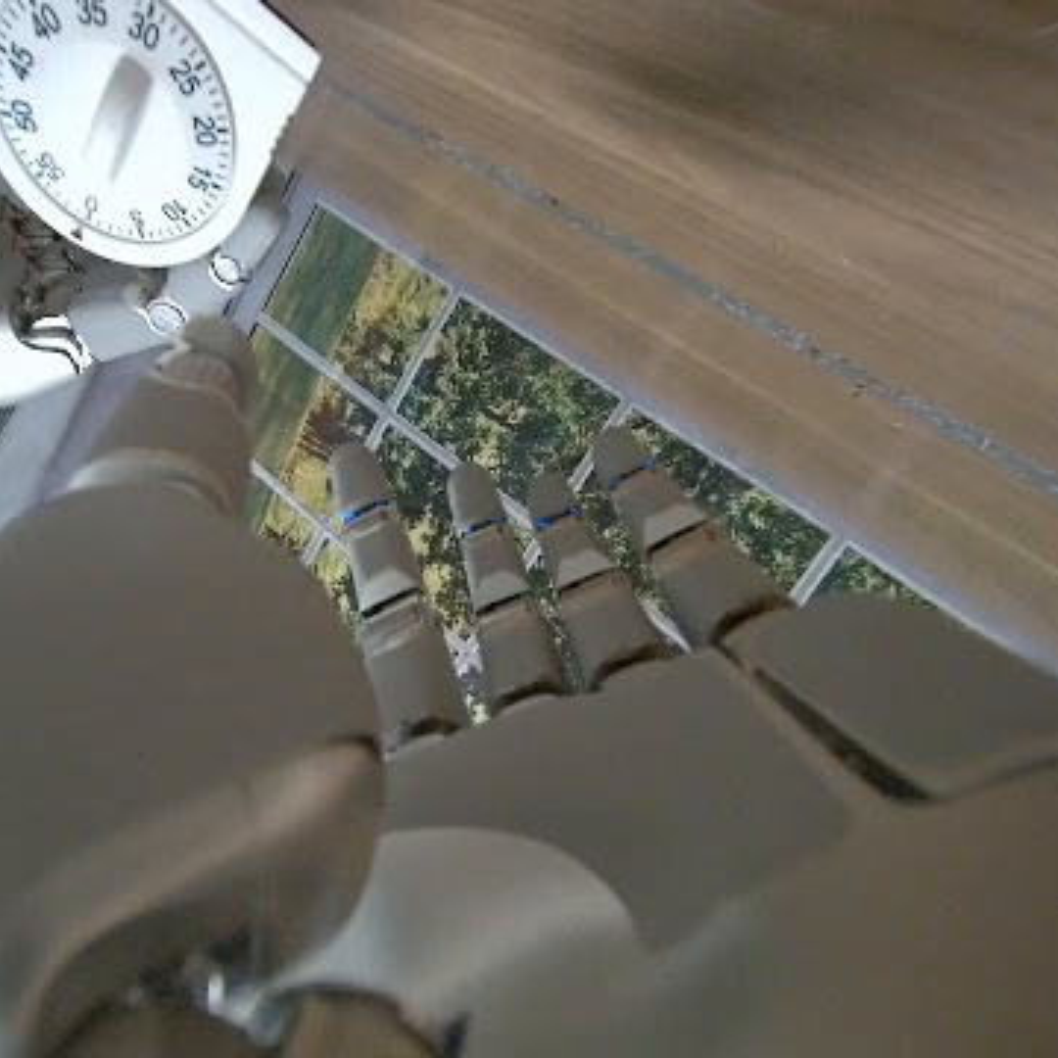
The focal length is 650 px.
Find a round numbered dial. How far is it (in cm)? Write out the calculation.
Location: (104, 89)
Endpoints: (1, 121), (230, 121)
Size in the image = 230 - 1 = 229 px
Actual size ~ 6.3 cm
Depth = focal length * actual size / size in the image = 650 * 6.3 / 229 = 17.9 cm
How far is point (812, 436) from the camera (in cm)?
38.8
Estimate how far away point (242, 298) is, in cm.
73.7
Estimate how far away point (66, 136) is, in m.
0.19
